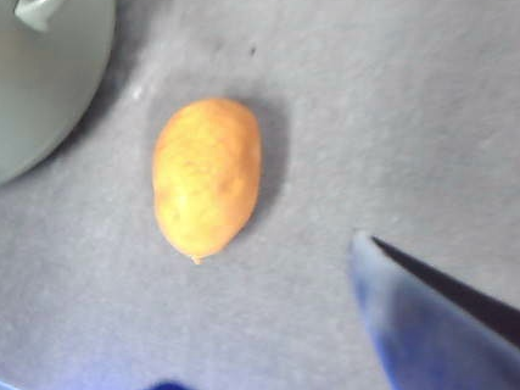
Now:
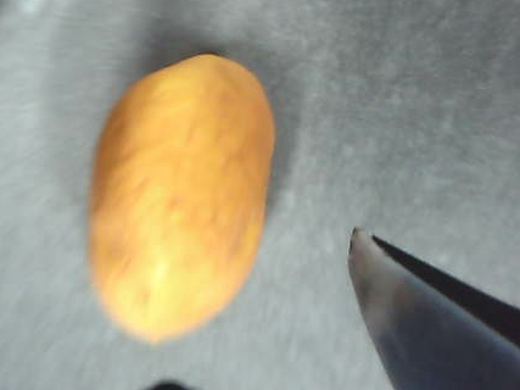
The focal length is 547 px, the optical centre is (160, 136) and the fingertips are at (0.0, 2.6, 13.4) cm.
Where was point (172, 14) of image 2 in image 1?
[211, 88]
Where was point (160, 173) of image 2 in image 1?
[180, 150]
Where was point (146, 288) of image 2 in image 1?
[177, 211]
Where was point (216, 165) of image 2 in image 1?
[210, 144]
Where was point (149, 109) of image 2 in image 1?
[177, 121]
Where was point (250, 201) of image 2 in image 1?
[231, 163]
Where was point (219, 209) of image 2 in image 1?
[212, 165]
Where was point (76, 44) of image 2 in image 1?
[159, 111]
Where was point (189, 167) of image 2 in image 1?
[195, 146]
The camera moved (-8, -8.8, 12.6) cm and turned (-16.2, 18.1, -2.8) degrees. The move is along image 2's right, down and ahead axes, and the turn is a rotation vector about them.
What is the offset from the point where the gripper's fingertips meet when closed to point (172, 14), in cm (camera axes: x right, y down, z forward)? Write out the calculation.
In image 1: (211, 88)
Lens distortion: small
Without the rotation = (211, 88) rotated by (16.2, -18.1, 2.8) degrees = (39, -82)
Disparity in x = 39 - 172 = -133 px
Pixels from centre = 39 - 160 = -121 px
Depth = (focal length * move right - pixels from centre * move ahead) / disparity = (547 * (-8) - (-121) * 12.6) / (-133) = (-4376 - (-1524.6)) / (-133) = -2851.4 / (-133) = 21.4 cm
Right of the camera = (x - centre x) * depth / focal length = (172 - 160) * 21.4 / 547 = 0.5 cm
Down from the camera = (y - centre y) * depth / focal length = (14 - 136) * 21.4 / 547 = -4.8 cm
From the fingertips = (right, down, depth) - fingertips = (0.5, -4.8, 21.4) - (0.0, 2.6, 13.4) = (0.5, -7.4, 8.0) cm
Is that point where the fingertips would close? no
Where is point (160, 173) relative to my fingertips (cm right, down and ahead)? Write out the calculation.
In image 1: (180, 150)
Lens distortion: small
Without the rotation = (180, 150) rotated by (16.2, -18.1, 2.8) degrees = (3, -15)
Disparity in y = -15 - 173 = -188 px
Pixels from centre = -15 - 136 = -151 px
Depth = (focal length * move down - pixels from centre * move ahead) / disparity = (547 * (-8.8) - (-151) * 12.6) / (-188) = (-4813.6 - (-1902.6)) / (-188) = -2911 / (-188) = 15.5 cm
Right of the camera = (x - centre x) * depth / focal length = (160 - 160) * 15.5 / 547 = 0.0 cm
Down from the camera = (y - centre y) * depth / focal length = (173 - 136) * 15.5 / 547 = 1.0 cm
From the fingertips = (right, down, depth) - fingertips = (0.0, 1.0, 15.5) - (0.0, 2.6, 13.4) = (0.0, -1.6, 2.1) cm
Is that point where the fingertips would close? no
